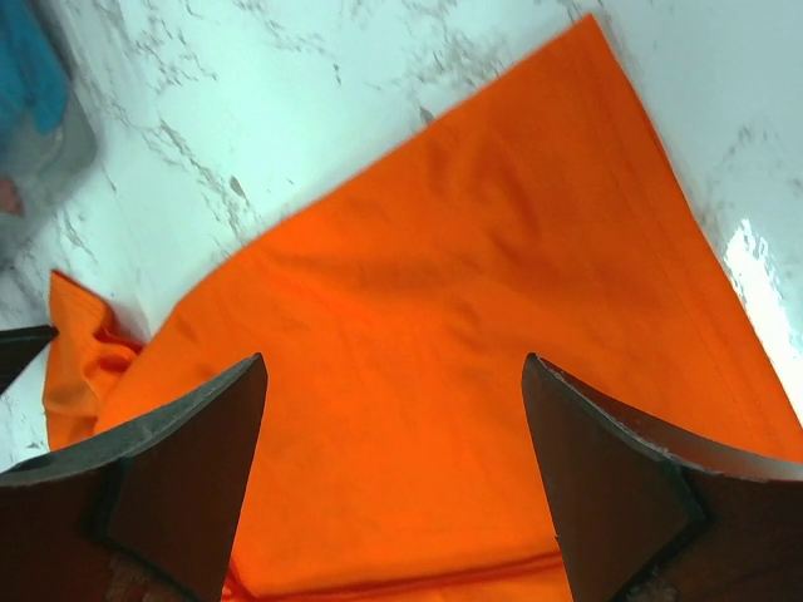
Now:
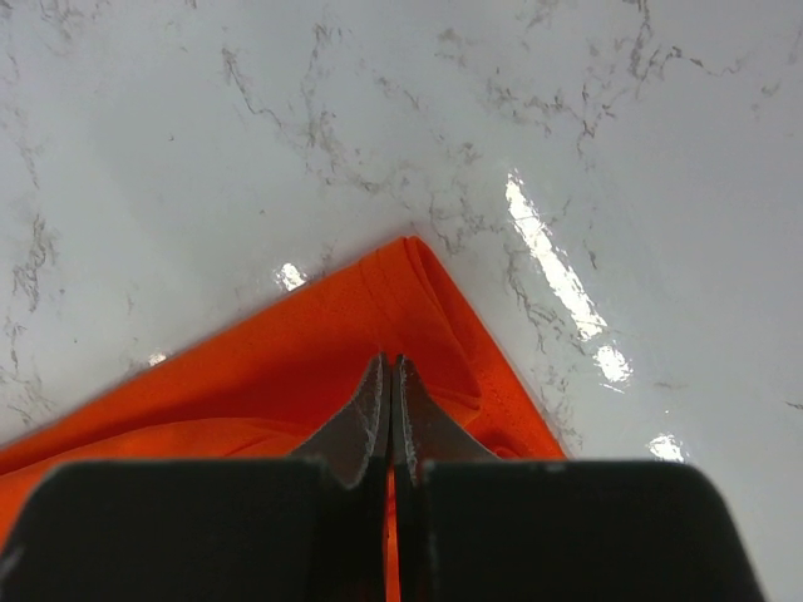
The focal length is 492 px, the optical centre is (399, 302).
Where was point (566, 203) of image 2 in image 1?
out of view
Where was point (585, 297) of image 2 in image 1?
out of view
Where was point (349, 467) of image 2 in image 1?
on the gripper
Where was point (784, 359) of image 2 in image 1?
out of view
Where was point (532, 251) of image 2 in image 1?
out of view
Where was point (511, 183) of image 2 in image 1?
out of view
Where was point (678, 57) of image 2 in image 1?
out of view
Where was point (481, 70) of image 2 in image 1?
out of view
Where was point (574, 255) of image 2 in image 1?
out of view
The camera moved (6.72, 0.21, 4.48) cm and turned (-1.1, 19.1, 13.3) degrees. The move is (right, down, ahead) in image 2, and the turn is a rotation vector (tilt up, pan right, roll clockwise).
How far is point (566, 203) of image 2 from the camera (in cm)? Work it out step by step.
Match in image 1: out of view, so can't triangulate
Estimated depth ≈ 15.9 cm
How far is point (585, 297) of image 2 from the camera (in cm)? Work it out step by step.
Match in image 1: out of view, so can't triangulate
Estimated depth ≈ 16.8 cm
